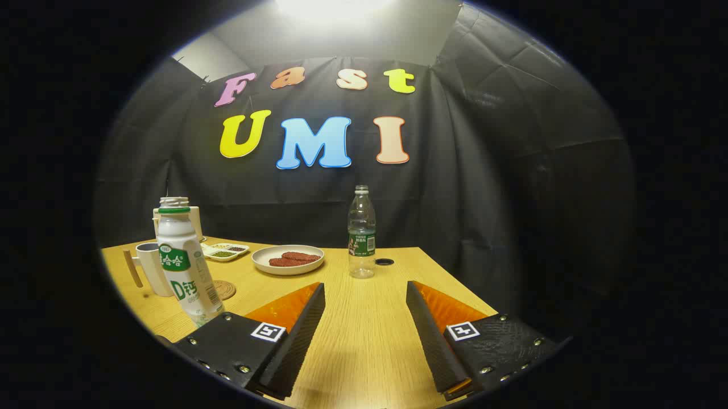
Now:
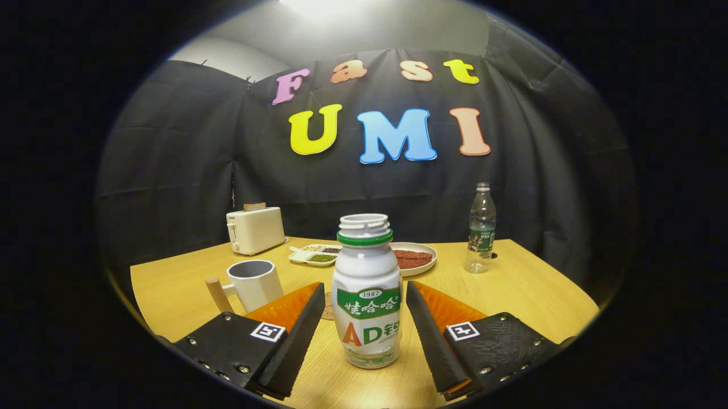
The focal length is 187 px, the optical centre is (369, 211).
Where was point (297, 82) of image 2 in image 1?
[241, 86]
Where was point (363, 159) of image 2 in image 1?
[279, 164]
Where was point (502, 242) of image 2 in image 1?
[406, 250]
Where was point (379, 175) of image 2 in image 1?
[293, 181]
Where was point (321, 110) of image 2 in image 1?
[252, 115]
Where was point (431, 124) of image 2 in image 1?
[351, 132]
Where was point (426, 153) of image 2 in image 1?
[341, 160]
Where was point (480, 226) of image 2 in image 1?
[359, 231]
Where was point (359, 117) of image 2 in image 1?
[283, 123]
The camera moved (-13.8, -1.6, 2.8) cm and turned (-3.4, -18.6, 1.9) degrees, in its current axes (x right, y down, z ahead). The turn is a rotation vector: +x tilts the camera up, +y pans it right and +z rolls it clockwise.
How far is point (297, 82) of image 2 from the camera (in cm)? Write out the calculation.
Match in image 1: (241, 86)
Lens distortion: too large to triangulate
Depth ≈ 92.4 cm
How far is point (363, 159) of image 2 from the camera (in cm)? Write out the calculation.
Match in image 1: (279, 164)
Lens distortion: too large to triangulate
Depth ≈ 86.6 cm
